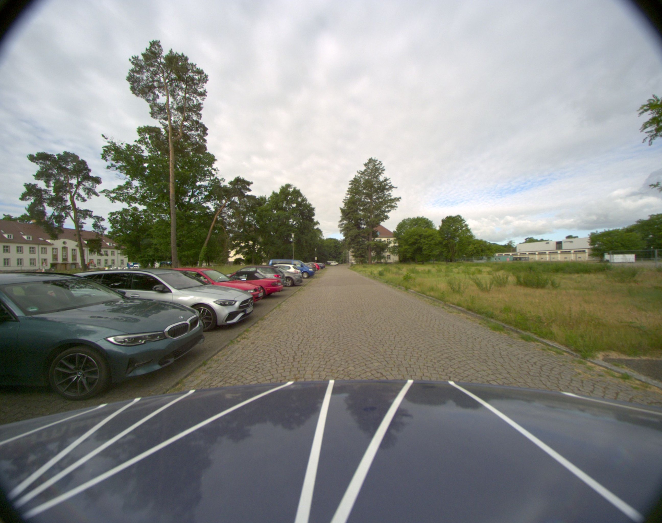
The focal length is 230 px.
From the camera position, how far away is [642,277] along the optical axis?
40.2 feet

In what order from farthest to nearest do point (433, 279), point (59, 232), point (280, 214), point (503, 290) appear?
1. point (280, 214)
2. point (59, 232)
3. point (433, 279)
4. point (503, 290)

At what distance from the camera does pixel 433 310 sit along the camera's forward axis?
7.60 m

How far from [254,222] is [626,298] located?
6156cm

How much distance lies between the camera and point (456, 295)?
388 inches

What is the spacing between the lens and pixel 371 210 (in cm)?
6387

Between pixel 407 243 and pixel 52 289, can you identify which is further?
pixel 407 243

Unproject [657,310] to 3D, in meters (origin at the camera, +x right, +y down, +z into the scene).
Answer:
(8.59, 1.21, 6.15)

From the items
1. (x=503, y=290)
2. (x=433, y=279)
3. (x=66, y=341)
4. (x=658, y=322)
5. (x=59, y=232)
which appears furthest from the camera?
(x=59, y=232)

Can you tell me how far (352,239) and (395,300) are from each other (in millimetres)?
58082

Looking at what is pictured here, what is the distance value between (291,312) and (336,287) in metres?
6.87

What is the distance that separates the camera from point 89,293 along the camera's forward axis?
405 centimetres

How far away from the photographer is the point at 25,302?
3.70 m

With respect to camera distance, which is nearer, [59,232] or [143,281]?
[143,281]

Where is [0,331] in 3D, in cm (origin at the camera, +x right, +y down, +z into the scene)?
(-386, 78, 270)

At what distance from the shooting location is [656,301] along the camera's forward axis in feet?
22.3

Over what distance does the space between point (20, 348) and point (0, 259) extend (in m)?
111

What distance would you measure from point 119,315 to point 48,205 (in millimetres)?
57693

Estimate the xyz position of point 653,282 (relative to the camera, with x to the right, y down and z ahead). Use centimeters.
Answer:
(1448, 82, 1047)

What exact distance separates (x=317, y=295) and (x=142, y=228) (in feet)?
231

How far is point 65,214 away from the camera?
40983 mm

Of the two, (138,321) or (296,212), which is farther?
(296,212)

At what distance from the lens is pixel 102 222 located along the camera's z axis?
44.2 metres
